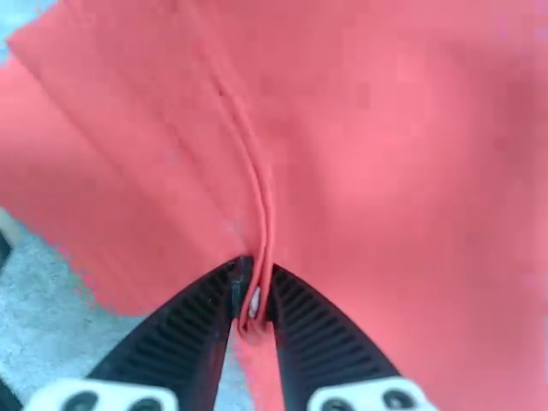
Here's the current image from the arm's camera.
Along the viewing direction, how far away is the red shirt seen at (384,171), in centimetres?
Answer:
15 cm.
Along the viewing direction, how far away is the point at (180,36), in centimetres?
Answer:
13 cm.
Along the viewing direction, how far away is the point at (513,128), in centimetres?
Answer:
14 cm.
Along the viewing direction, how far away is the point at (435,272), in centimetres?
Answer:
16 cm.
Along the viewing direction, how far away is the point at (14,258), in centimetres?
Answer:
17 cm.
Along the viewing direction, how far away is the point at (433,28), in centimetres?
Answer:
13 cm.
